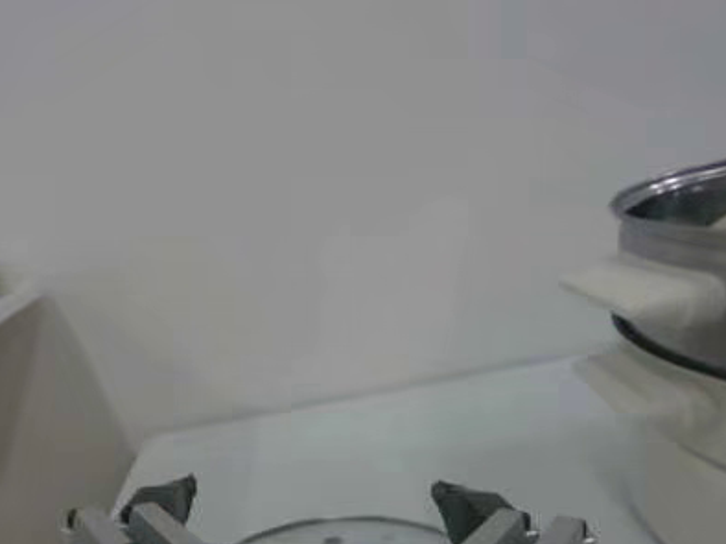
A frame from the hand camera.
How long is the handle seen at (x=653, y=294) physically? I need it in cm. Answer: 7.8 cm.
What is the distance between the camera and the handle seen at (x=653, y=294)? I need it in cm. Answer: 29.3 cm.
